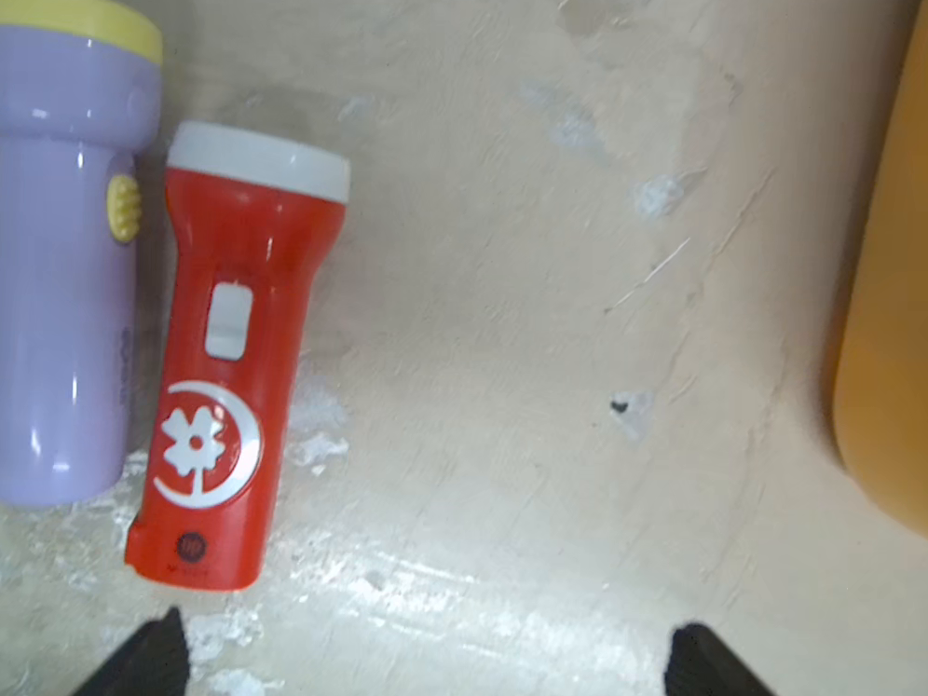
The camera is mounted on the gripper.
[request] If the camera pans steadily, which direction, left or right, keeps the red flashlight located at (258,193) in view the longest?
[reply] Left
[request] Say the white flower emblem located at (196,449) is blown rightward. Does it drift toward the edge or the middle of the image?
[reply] The middle
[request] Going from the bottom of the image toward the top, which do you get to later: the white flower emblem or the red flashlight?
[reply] The red flashlight
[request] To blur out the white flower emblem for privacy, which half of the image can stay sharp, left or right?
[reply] Right
